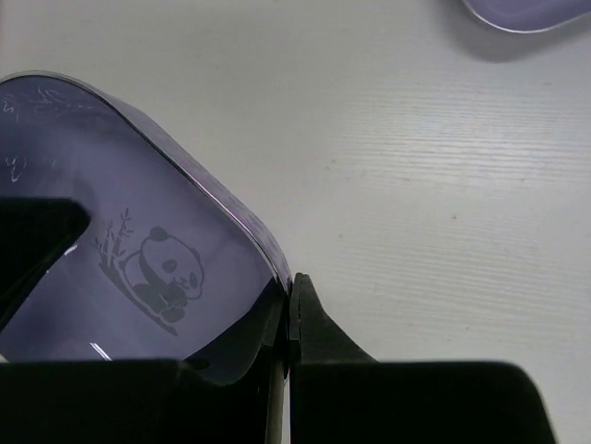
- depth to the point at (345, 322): 32 centimetres.
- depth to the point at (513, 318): 30 centimetres.
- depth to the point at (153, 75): 35 centimetres.
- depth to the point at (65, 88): 16 centimetres.
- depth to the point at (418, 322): 31 centimetres.
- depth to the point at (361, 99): 32 centimetres.
